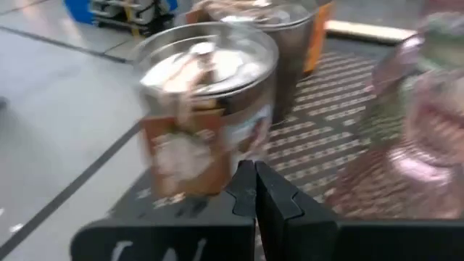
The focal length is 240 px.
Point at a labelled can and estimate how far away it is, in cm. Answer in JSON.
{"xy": [239, 51], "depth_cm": 13.1}
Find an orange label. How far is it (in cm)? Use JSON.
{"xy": [326, 13], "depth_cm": 21.2}
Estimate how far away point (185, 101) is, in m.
0.099
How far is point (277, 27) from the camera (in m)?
0.149
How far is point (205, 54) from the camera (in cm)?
12.2
